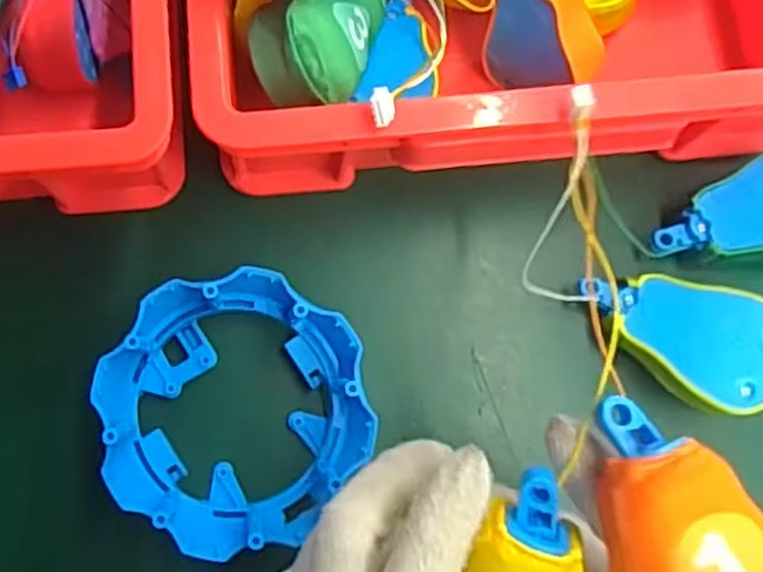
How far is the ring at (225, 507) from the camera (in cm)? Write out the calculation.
Edges: (230, 272), (229, 562)
Actual size ≈ 11.7 cm
Size in the image = √((230 - 229)² + (562 - 272)²) = 290 px
Focal length ≈ 830 px
Depth = focal length · actual size / size in the image = 830 · 11.7 / 290 = 33.5 cm
